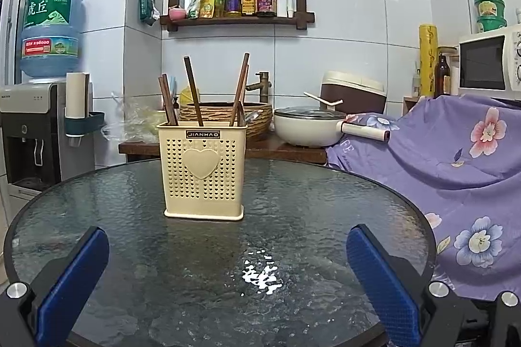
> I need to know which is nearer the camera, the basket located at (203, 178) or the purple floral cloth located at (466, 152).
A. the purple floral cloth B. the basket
B
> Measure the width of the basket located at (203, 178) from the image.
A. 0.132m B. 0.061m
A
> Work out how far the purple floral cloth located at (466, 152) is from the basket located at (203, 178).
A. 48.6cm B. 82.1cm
B
